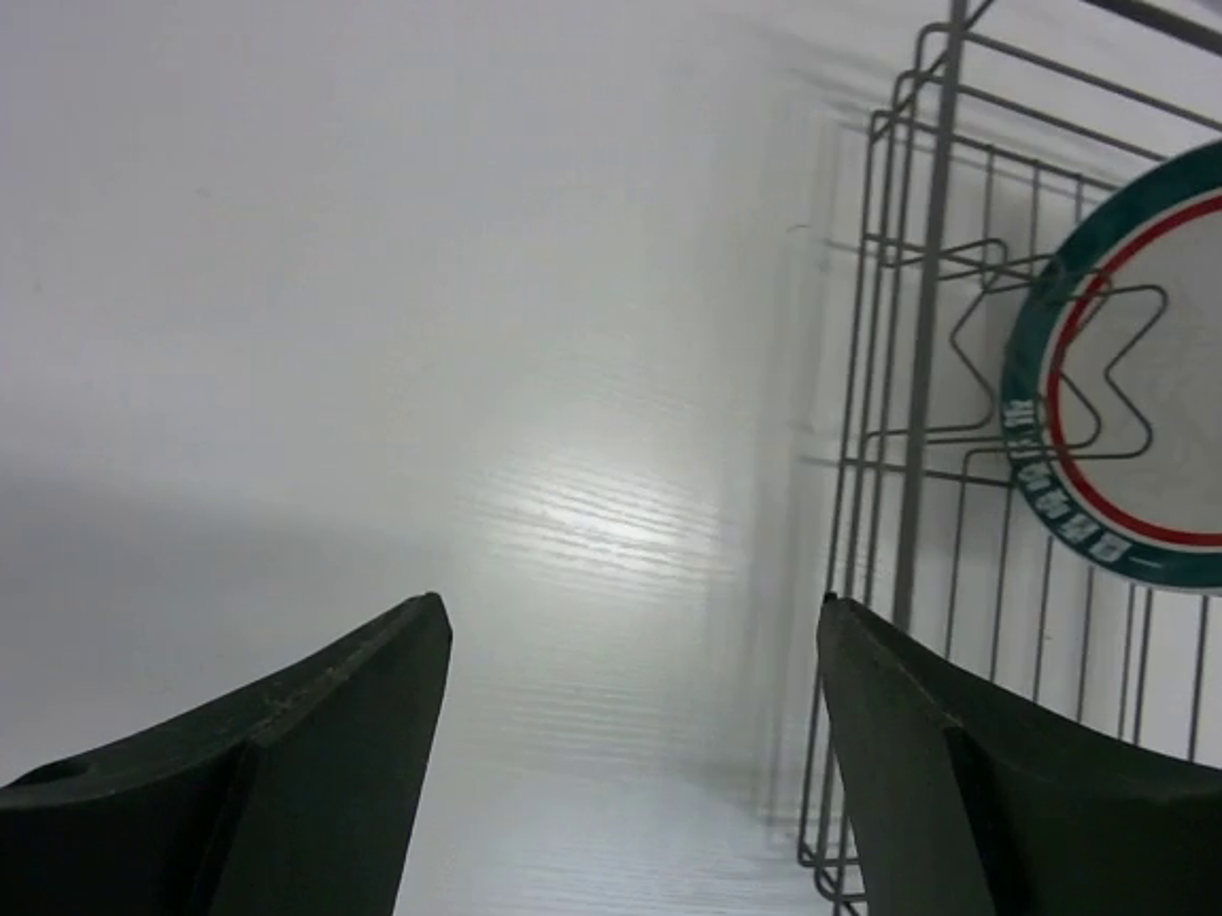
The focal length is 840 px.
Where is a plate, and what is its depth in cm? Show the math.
Pixel: (1172, 345)
Edge pixels: (1136, 581), (1203, 148)
Apparent size = √((1203 - 1136)² + (581 - 148)²) = 438 px
Physical size ≈ 18.4 cm
Depth = focal length × physical size / apparent size = 840 × 18.4 / 438 = 35.3 cm
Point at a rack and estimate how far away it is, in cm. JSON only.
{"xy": [968, 207], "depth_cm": 43.2}
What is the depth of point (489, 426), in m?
0.354
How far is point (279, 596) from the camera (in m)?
0.326
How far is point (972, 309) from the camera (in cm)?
43.5
